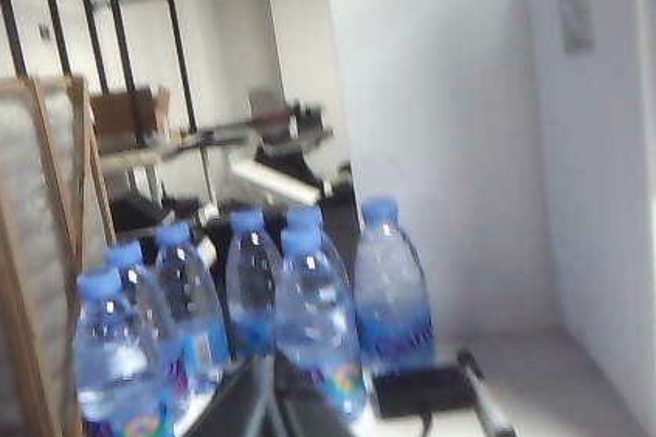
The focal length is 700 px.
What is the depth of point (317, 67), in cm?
497.6
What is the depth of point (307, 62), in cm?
497.9
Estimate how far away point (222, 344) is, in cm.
67.5
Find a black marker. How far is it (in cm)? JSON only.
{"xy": [501, 433], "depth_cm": 51.1}
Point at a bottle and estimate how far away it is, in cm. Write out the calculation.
Position in the image: (118, 378)
Endpoints: (76, 380), (157, 365)
Size in the image = sqrt((157 - 76)**2 + (380 - 365)**2) = 82 px
True size ~ 6.1 cm
Distance from the camera = focal length * true size / size in the image = 700 * 6.1 / 82 = 52.1 cm
